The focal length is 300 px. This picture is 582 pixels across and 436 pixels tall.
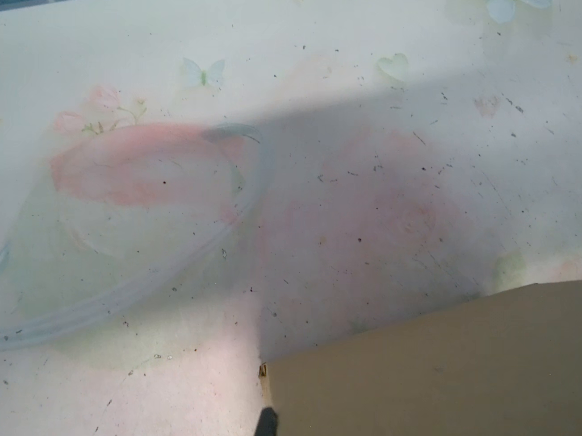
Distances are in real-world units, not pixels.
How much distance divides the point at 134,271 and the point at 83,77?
0.189 m

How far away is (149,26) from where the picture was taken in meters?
0.319

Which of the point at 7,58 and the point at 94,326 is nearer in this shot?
the point at 94,326

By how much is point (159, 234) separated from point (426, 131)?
0.891ft

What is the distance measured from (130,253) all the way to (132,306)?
0.133 ft

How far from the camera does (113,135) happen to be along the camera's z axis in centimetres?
27.4

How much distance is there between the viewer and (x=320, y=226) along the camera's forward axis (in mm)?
269

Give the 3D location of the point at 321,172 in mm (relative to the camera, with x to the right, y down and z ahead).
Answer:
(27, -37, 286)

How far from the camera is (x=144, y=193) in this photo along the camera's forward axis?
0.851ft

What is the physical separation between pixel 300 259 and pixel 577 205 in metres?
0.279

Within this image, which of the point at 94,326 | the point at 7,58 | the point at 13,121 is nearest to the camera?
the point at 94,326

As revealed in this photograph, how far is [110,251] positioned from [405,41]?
358mm

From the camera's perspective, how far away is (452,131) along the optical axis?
1.049 ft

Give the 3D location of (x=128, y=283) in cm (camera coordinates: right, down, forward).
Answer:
(-13.1, 5.0, 23.3)

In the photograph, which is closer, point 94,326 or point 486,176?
point 94,326

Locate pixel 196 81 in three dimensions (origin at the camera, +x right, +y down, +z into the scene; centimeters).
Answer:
(-9.4, -12.3, 30.4)

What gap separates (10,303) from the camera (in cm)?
21.7

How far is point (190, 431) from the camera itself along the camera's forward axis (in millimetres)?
204

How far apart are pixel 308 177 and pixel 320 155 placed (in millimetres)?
25

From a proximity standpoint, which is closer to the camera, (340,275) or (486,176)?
(340,275)

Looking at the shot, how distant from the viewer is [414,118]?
0.320 meters

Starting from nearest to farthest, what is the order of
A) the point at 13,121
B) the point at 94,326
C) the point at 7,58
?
the point at 94,326
the point at 13,121
the point at 7,58

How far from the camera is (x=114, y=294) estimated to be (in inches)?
9.00
